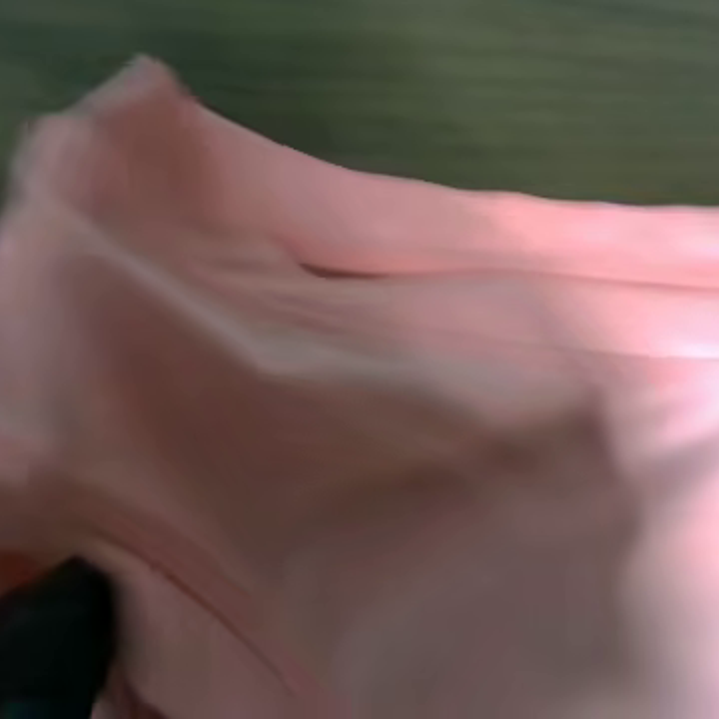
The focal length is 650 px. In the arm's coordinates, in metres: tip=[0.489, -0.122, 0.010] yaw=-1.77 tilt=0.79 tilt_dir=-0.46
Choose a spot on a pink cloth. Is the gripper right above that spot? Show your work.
Pink cloth: at (422, 426)
Where the gripper would land: (382, 585)
Offset right in the image: about 0.006 m
Offset up in the image: about 0.028 m
Image right, in the arm's axes = (cos(yaw), sin(yaw)) = (cos(-1.77), sin(-1.77)) = (-0.198, -0.980)
Image up, in the arm's axes = (-sin(yaw), cos(yaw)) = (0.980, -0.198)
Move = offset right * image right + offset up * image up = 0.006 * (-0.198, -0.980) + 0.028 * (0.980, -0.198) = (0.026, -0.011) m
Target = tip + move = (0.489, -0.122) + (0.026, -0.011) = (0.515, -0.133) m
Length of the move = sqrt(0.026^2 + (-0.011)^2) = 0.028 m
Lined up (within 0.02 m)? 0.028 >= 0.02, so no
